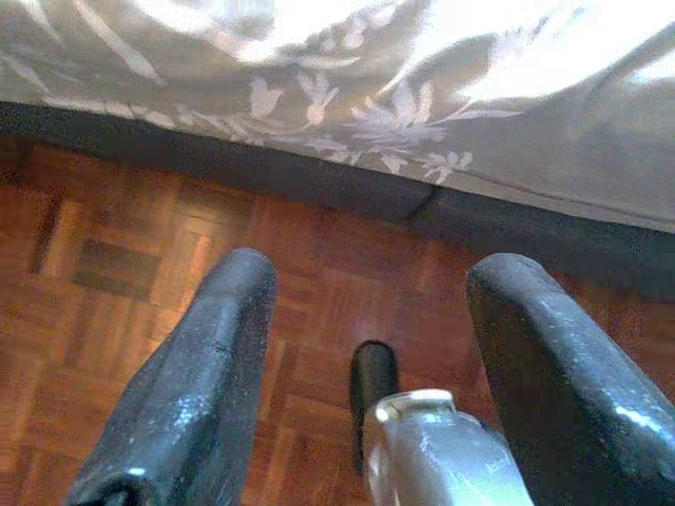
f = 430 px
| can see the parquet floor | yes |
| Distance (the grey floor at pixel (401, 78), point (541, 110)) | not in the image |
